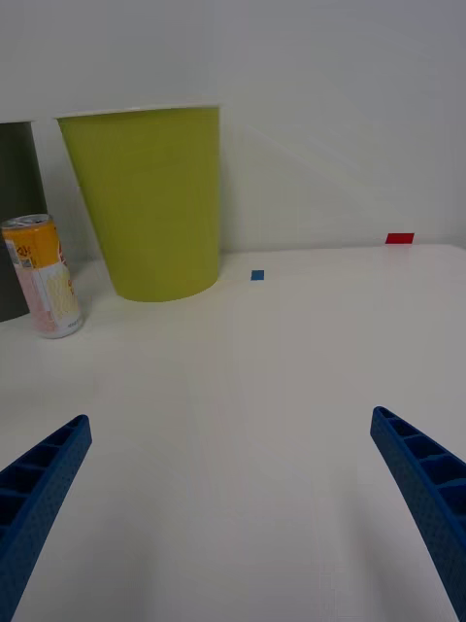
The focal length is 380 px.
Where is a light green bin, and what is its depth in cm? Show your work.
Position in the image: (145, 204)
Edges: (138, 110), (150, 302)
Apparent size = sqrt((150 - 138)^2 + (302 - 110)^2) = 192 px
True size ≈ 22.9 cm
Distance = focal length * true size / apparent size = 380 * 22.9 / 192 = 45.3 cm
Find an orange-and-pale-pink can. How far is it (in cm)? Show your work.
Position in the image: (41, 278)
Edges: (24, 216), (64, 336)
Apparent size = sqrt((64 - 24)^2 + (336 - 216)^2) = 126 px
True size ≈ 14.0 cm
Distance = focal length * true size / apparent size = 380 * 14.0 / 126 = 42.2 cm
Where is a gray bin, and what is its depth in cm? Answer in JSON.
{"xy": [16, 175], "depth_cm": 44.3}
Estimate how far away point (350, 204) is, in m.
0.623
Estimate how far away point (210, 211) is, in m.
0.493
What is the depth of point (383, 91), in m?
0.539
